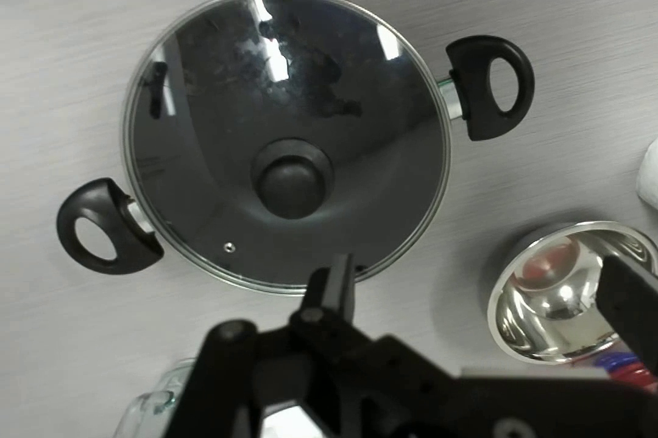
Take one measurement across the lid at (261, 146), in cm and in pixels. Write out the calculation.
Actual size ~ 24.3 cm
Edges: (125, 146), (448, 146)
Size in pixels = 448 - 125 = 323 px
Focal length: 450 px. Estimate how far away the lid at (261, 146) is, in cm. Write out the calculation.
Distance from the camera = focal length * actual size / size in pixels = 450 * 24.3 / 323 = 33.9 cm
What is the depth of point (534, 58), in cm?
40.3
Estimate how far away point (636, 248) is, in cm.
43.6
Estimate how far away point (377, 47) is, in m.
0.312
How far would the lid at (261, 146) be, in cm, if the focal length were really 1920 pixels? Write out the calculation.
Distance from the camera = focal length * actual size / size in pixels = 1920 * 24.3 / 323 = 144.4 cm
